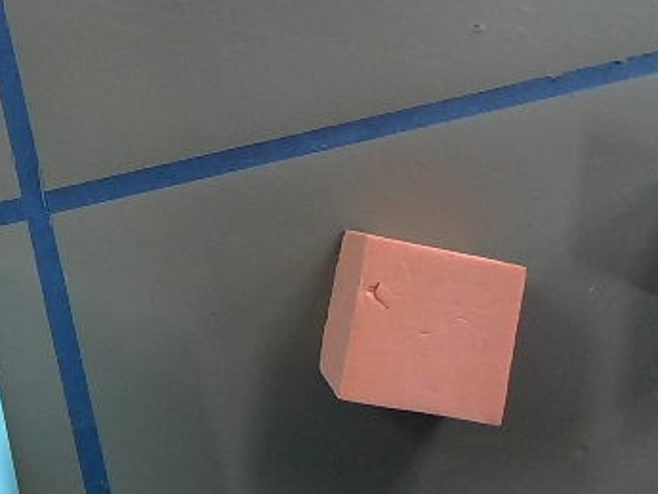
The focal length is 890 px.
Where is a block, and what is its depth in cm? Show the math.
Pixel: (422, 319)
Endpoints: (407, 408), (434, 248)
Apparent size = √((434 − 407)² + (408 − 248)²) = 162 px
Real size ≈ 5.9 cm
Depth = focal length × real size / apparent size = 890 × 5.9 / 162 = 32.4 cm
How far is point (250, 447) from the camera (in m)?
0.375
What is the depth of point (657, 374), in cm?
39.6
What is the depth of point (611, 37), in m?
0.404
